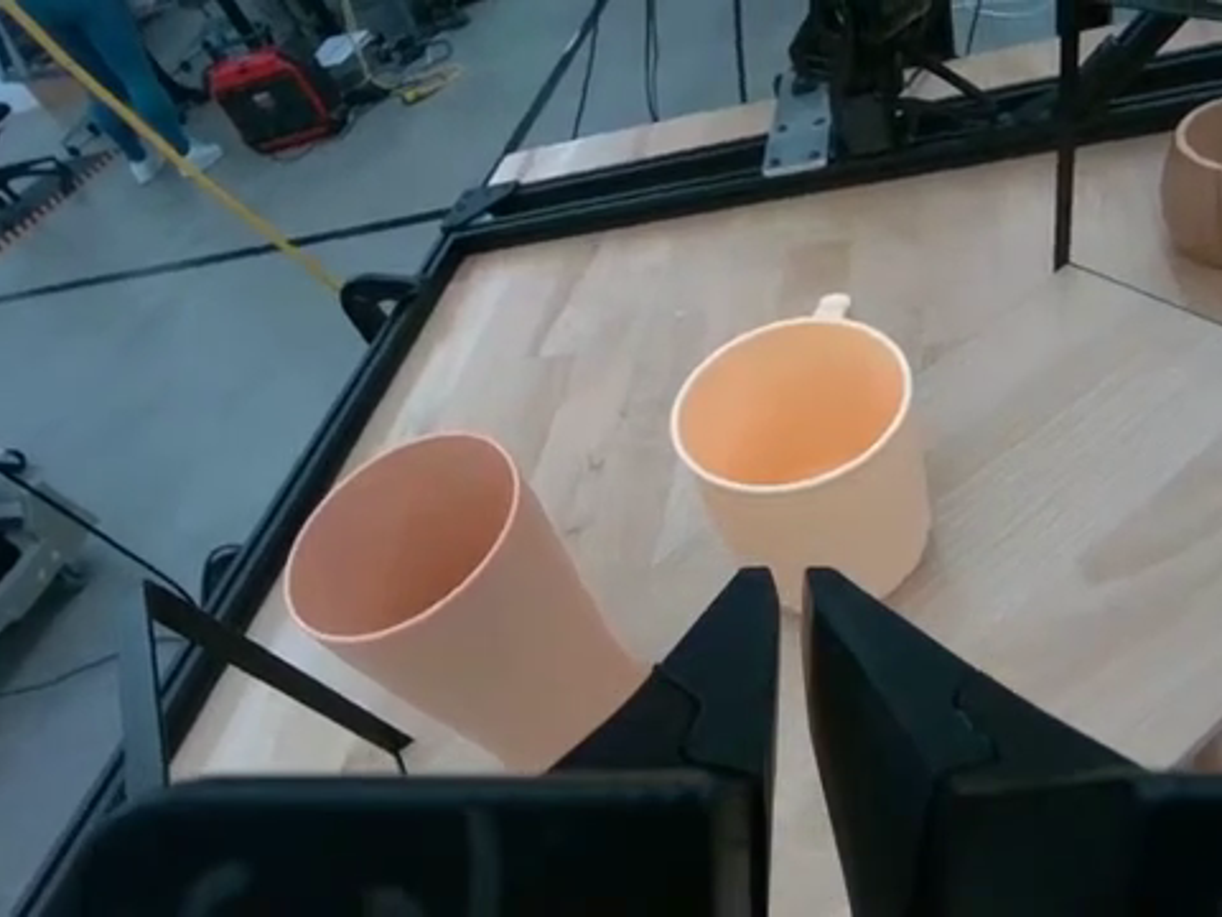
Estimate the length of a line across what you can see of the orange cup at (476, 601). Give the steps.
Real size ≈ 6.6 cm
Edge pixels: (368, 674), (561, 545)
Size in the image = sqrt((561 - 368)^2 + (674 - 545)^2) = 232 px
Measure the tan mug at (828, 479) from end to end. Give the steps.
Real size ≈ 11.4 cm
Edge pixels: (753, 329), (885, 593)
Size in the image = sqrt((885 - 753)^2 + (593 - 329)^2) = 295 px
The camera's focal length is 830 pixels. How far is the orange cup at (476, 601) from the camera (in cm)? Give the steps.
Distance from the camera = focal length * real size / size in the image = 830 * 6.6 / 232 = 23.6 cm
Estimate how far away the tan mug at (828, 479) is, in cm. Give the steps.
Distance from the camera = focal length * real size / size in the image = 830 * 11.4 / 295 = 32.1 cm
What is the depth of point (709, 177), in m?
0.668
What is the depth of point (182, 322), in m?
2.875
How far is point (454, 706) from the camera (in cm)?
25.1
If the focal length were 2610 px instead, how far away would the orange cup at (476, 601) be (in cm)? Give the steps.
Distance from the camera = focal length * real size / size in the image = 2610 * 6.6 / 232 = 74.2 cm
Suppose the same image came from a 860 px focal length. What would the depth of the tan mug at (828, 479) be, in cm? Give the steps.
Distance from the camera = focal length * real size / size in the image = 860 * 11.4 / 295 = 33.2 cm
